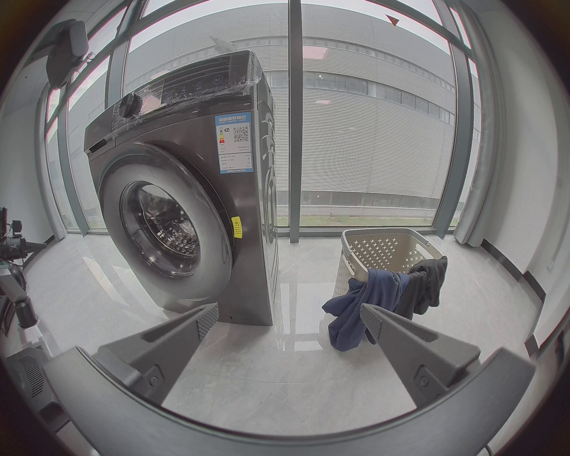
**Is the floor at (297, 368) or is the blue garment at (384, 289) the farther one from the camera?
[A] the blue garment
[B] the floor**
[B]

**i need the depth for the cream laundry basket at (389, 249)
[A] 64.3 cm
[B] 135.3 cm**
[A]

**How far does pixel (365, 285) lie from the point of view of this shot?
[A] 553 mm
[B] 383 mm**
[B]

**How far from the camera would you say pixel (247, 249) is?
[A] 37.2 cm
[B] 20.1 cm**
[A]

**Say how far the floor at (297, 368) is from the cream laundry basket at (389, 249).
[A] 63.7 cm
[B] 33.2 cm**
[A]

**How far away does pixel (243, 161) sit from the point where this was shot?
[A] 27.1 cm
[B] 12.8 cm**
[A]

